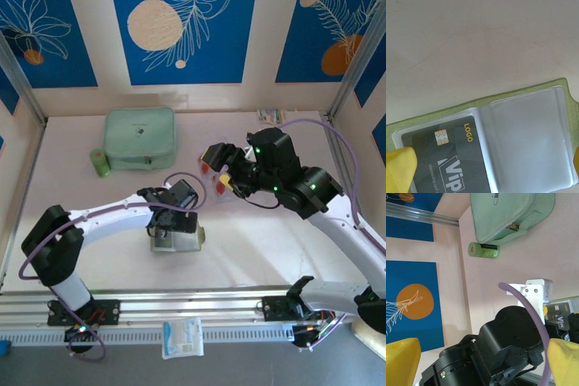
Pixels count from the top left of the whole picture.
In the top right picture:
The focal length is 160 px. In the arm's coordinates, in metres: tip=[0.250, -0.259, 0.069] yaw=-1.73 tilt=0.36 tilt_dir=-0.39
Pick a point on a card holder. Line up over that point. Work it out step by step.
Card holder: pixel (532, 92)
Spot straight below the gripper: (489, 129)
Error right in the picture: about 0.039 m
Error up in the picture: about 0.033 m
Picture right, in the arm's axes = (cos(yaw), sin(yaw)) = (cos(-1.73), sin(-1.73)) = (-0.159, -0.987)
Picture up, in the arm's axes = (-sin(yaw), cos(yaw)) = (0.987, -0.159)
Move = error right * picture right + error up * picture up = 0.039 * (-0.159, -0.987) + 0.033 * (0.987, -0.159) = (0.026, -0.044) m
Goal = tip + move = (0.250, -0.259) + (0.026, -0.044) = (0.276, -0.303) m
Length of the move = sqrt(0.026^2 + (-0.044)^2) = 0.051 m
Already lined up (within 0.02 m)? 0.051 >= 0.02, so no
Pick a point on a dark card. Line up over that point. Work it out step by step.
Dark card: pixel (449, 160)
Spot straight below the gripper: (489, 129)
Error right in the picture: about -0.034 m
Error up in the picture: about -0.021 m
Picture right, in the arm's axes = (cos(yaw), sin(yaw)) = (cos(-1.73), sin(-1.73)) = (-0.159, -0.987)
Picture up, in the arm's axes = (-sin(yaw), cos(yaw)) = (0.987, -0.159)
Move = error right * picture right + error up * picture up = -0.034 * (-0.159, -0.987) + (-0.021) * (0.987, -0.159) = (-0.015, 0.037) m
Goal = tip + move = (0.250, -0.259) + (-0.015, 0.037) = (0.235, -0.222) m
Length of the move = sqrt((-0.015)^2 + 0.037^2) = 0.040 m
Already lined up (within 0.02 m)? 0.040 >= 0.02, so no
